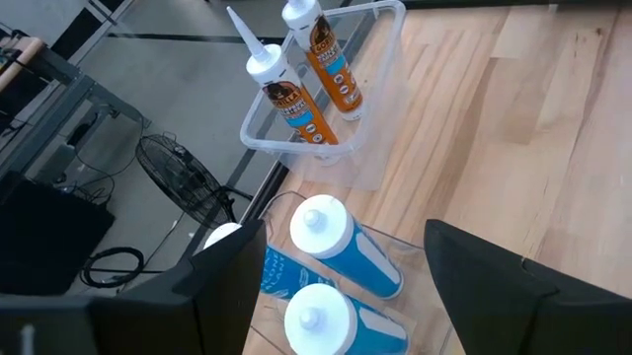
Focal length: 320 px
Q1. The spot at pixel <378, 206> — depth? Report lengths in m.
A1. About 0.472 m.

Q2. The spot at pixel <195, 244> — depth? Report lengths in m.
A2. About 1.754 m.

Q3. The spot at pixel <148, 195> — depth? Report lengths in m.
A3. About 2.141 m.

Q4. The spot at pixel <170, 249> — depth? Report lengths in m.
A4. About 1.811 m.

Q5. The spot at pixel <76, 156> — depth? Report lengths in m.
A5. About 2.517 m.

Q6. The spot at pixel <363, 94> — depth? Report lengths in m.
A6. About 0.587 m.

